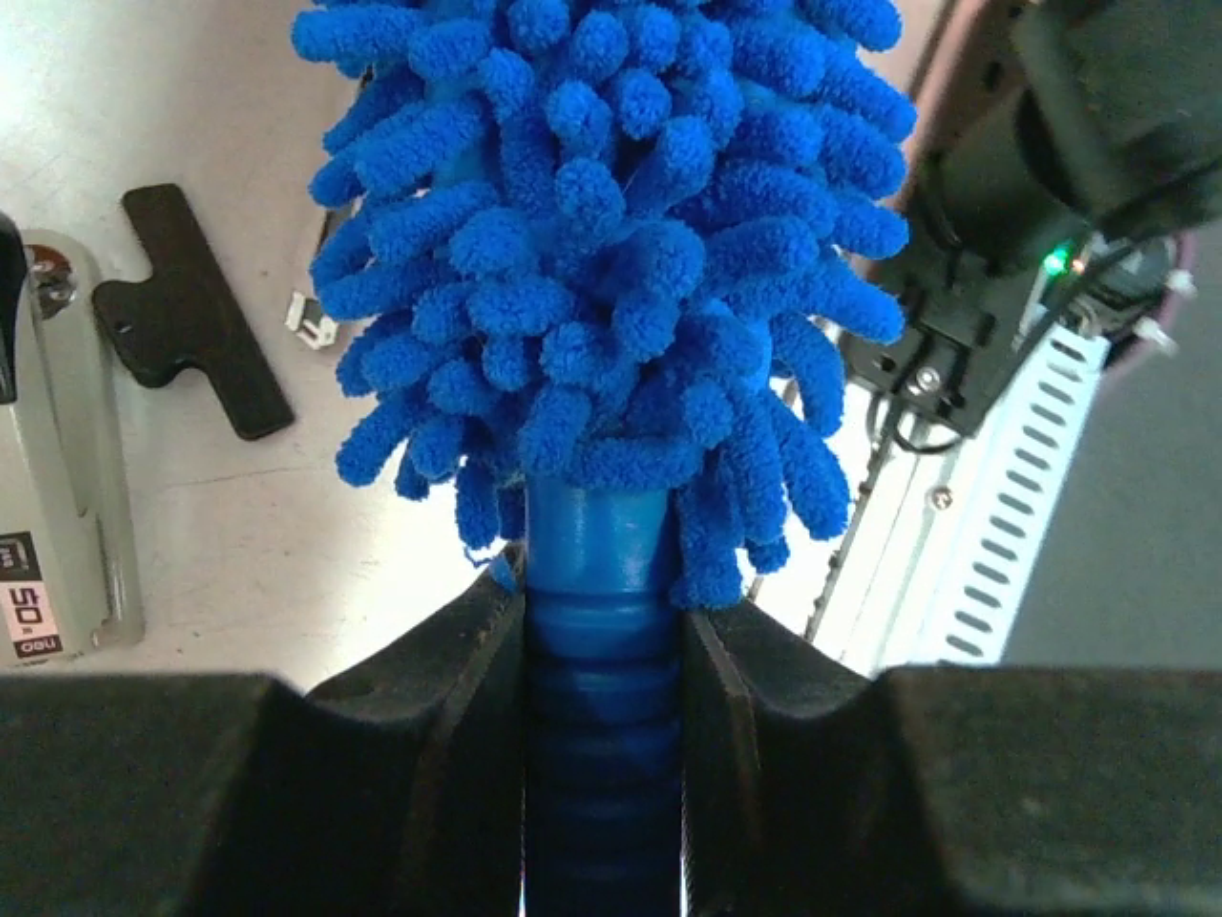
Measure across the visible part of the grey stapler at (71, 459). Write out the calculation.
Actual span ≈ 14.7 cm
Endpoints: (71, 241), (71, 656)
Span in pixels = 656 − 241 = 415 px
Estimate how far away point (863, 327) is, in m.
0.111
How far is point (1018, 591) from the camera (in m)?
0.326
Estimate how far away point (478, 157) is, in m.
0.104
